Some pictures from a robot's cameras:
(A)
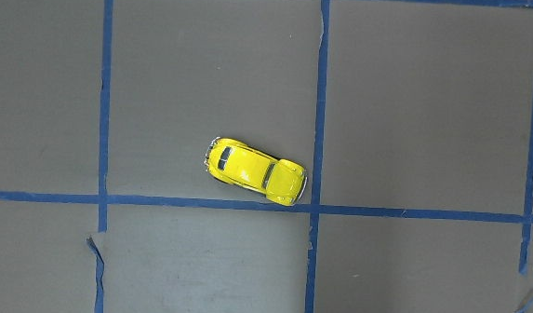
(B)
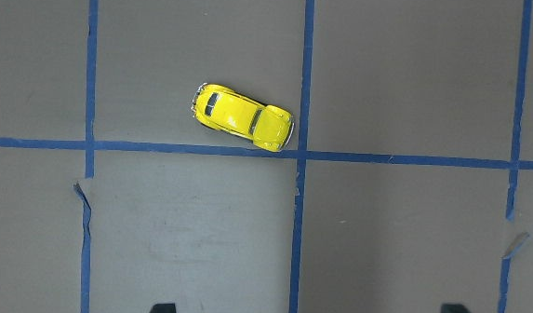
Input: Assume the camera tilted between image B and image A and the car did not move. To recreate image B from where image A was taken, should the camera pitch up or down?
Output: Down.
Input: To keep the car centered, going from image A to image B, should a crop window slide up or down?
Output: Up.
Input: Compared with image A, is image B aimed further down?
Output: Yes.
